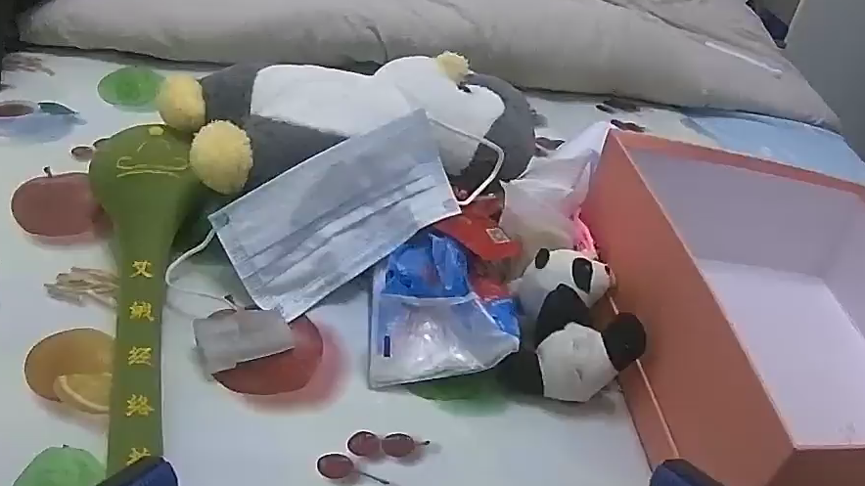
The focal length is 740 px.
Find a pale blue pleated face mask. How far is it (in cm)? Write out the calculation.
Pixel: (295, 240)
Edges: (238, 274), (441, 160)
Span in the image = √((441 - 238)² + (274 - 160)²) = 233 px
Actual span ≈ 17.7 cm
Distance from the camera = focal length × actual span / span in the image = 740 × 17.7 / 233 = 56.2 cm
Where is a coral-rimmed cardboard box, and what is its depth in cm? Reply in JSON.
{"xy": [816, 363], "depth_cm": 59.2}
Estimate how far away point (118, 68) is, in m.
0.76
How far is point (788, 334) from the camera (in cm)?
61.7
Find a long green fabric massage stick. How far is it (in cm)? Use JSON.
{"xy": [148, 186], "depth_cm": 52.4}
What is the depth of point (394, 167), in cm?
54.5
